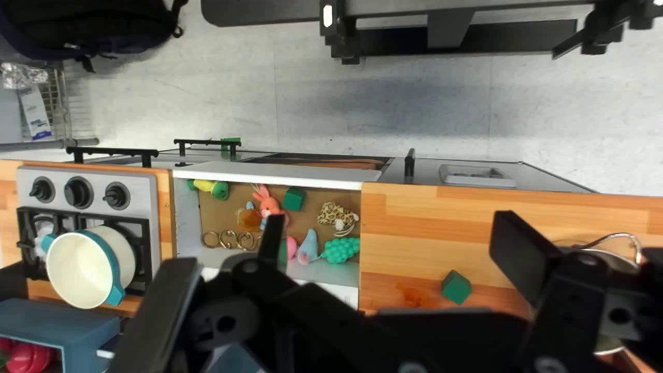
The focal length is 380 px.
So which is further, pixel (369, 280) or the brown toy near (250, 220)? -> The brown toy near (250, 220) is further away.
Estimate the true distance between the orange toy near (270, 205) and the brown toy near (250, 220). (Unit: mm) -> Best guess: 47 millimetres.
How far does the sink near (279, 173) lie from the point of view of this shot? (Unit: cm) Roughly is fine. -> Roughly 64 centimetres from the viewpoint.
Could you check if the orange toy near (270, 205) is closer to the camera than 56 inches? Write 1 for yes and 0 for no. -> 1
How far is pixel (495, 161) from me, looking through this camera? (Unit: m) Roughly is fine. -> It's about 1.00 metres away.
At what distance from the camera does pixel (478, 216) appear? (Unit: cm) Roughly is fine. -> Looks like 51 centimetres.
